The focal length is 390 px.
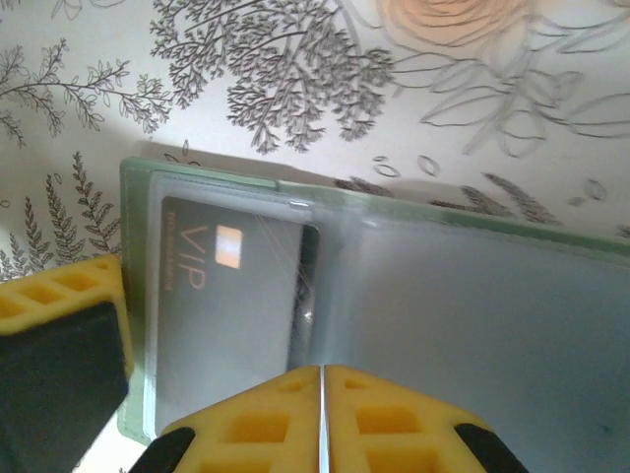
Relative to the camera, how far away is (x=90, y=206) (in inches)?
5.64

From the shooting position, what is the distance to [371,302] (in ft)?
0.330

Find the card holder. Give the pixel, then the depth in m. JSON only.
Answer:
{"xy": [472, 306], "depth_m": 0.091}

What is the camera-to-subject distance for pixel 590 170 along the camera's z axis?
0.080 meters

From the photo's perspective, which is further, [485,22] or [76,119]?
[76,119]

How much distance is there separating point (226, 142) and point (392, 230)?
0.185ft

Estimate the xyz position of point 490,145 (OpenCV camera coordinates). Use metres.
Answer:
(0.039, -0.021, 0.087)

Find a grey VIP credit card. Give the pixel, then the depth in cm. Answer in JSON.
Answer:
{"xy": [237, 297], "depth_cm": 11.7}

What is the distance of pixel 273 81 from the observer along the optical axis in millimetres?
107

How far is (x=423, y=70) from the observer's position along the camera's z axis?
0.090 metres

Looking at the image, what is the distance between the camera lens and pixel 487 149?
0.285 ft

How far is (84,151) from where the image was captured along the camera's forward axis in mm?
141

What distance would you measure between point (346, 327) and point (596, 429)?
0.197ft

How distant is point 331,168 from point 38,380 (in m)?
0.085

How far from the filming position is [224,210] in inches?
4.53

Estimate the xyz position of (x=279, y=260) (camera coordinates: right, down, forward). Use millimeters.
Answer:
(-11, 7, 110)

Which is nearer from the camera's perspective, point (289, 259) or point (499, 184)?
point (499, 184)

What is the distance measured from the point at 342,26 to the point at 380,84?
18mm
